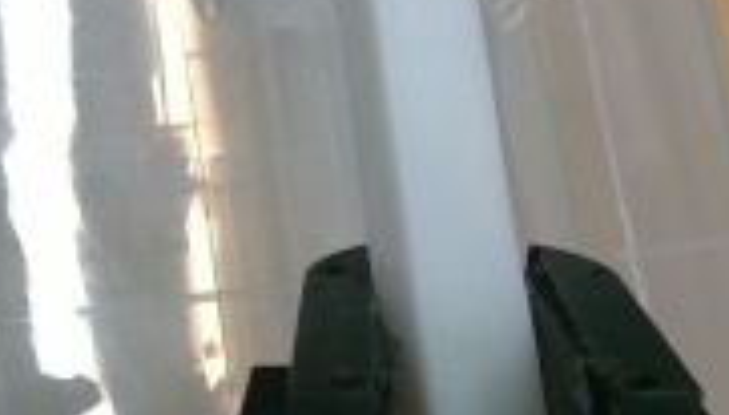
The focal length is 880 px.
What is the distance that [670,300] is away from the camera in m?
0.363

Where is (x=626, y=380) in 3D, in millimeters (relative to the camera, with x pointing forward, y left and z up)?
(77, -23, -16)

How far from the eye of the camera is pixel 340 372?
82 millimetres

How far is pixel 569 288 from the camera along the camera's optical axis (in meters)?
0.095

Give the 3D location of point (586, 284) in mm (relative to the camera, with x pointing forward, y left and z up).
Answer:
(96, -24, -9)

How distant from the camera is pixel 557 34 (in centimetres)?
38.0

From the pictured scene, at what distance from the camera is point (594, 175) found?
1.205 ft

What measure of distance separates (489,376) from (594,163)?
0.294 m

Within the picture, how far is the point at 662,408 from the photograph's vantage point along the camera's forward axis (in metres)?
0.074

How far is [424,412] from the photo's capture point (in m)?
0.088

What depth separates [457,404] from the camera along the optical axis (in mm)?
88

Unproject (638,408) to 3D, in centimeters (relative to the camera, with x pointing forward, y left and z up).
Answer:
(7.4, -2.4, -1.7)

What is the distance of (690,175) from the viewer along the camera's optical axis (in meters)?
0.382
